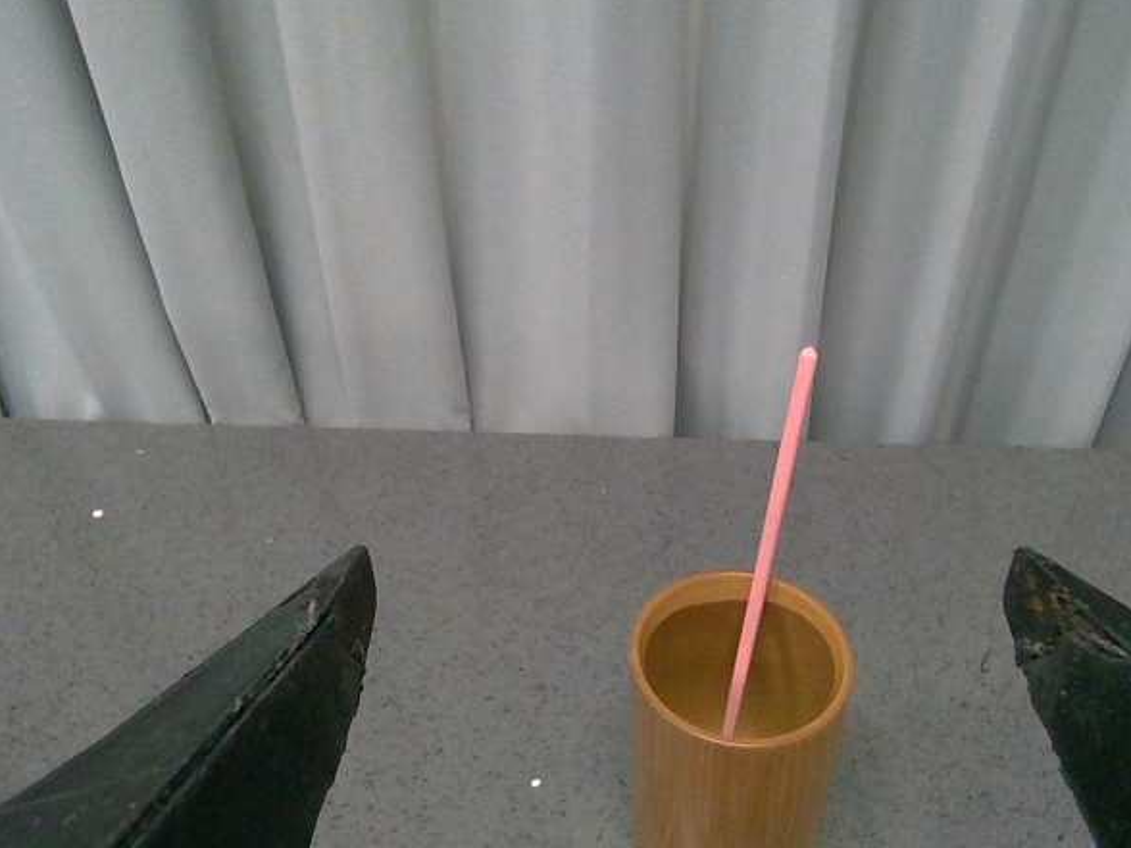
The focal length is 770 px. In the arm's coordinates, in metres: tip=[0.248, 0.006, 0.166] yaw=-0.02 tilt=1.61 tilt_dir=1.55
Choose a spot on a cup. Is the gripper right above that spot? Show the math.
Cup: pixel (708, 791)
Spot straight below the gripper: below the picture
Gap right in the picture ≈ 0.021 m
Gap up in the picture ≈ 0.094 m
Picture right, in the arm's axes = (cos(yaw), sin(yaw)) = (cos(-0.02), sin(-0.02)) = (1.000, -0.020)
Picture up, in the arm's axes = (-sin(yaw), cos(yaw)) = (0.020, 1.000)
Move = gap right * picture right + gap up * picture up = 0.021 * (1.000, -0.020) + 0.094 * (0.020, 1.000) = (0.023, 0.094) m
Goal = tip + move = (0.248, 0.006) + (0.023, 0.094) = (0.271, 0.100) m
Length of the move = sqrt(0.023^2 + 0.094^2) = 0.097 m
Lined up (within 0.02 m)? 0.097 >= 0.02, so no
